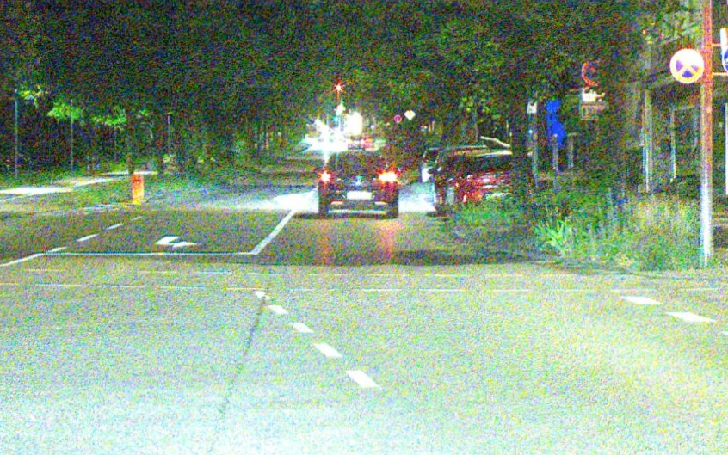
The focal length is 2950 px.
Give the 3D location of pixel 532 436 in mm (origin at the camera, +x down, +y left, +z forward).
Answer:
(1105, -891, 15730)

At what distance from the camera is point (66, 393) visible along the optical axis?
18.2 m

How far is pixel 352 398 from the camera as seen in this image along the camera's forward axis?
1797 centimetres

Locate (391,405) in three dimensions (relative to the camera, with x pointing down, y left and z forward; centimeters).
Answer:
(106, -16, 1766)

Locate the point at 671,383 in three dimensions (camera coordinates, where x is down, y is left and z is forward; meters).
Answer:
(1.03, -2.05, 19.75)

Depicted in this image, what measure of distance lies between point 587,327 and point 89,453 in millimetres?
12160

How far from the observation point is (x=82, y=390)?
60.2ft

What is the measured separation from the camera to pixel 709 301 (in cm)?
3012

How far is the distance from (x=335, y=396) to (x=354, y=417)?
63.3 inches

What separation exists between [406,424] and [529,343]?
23.0 ft

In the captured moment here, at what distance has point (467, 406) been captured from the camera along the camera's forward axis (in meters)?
17.6

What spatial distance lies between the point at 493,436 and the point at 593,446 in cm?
62

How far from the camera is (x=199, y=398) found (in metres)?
17.8

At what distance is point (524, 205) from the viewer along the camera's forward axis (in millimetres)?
57375

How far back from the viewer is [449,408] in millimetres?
17427

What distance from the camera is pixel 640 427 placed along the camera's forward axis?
16279 millimetres
